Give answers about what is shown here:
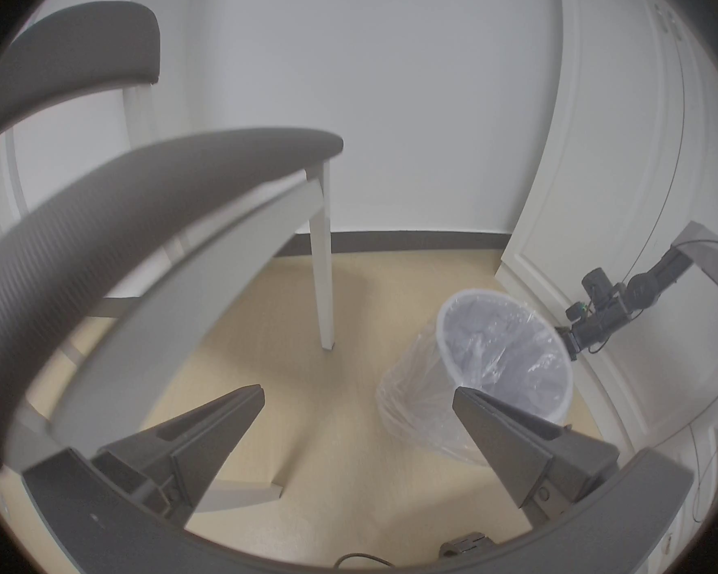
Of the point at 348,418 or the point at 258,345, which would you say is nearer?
the point at 348,418

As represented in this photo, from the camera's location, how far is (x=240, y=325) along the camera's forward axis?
0.531m

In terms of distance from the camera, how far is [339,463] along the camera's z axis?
1.025 ft

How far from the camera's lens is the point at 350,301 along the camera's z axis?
63.2 centimetres

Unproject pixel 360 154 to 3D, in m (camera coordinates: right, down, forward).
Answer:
(0.004, -0.419, 0.596)

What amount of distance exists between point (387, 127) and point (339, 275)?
50.9cm

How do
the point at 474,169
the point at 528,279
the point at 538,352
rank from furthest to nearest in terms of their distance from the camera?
the point at 474,169
the point at 528,279
the point at 538,352

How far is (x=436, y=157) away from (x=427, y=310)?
1.717ft

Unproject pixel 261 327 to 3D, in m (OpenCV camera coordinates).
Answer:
(-0.265, 0.108, 0.532)

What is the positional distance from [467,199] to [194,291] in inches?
36.29

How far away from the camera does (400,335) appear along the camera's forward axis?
0.547 m

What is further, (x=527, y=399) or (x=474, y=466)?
(x=474, y=466)

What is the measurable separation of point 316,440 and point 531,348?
42.5 cm

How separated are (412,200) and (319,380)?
26.22 inches

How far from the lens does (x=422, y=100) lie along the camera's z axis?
49.9cm

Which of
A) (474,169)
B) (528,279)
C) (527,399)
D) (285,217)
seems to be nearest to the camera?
(285,217)

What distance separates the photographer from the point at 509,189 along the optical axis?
749 mm

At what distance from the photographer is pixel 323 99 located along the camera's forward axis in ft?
1.534

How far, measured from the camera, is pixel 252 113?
17.76 inches

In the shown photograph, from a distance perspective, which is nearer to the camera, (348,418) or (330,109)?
(348,418)

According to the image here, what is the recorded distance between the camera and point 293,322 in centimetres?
55.7

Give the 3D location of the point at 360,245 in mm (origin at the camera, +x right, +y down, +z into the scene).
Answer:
(5, -162, 818)

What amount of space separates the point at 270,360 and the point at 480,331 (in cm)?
46.0
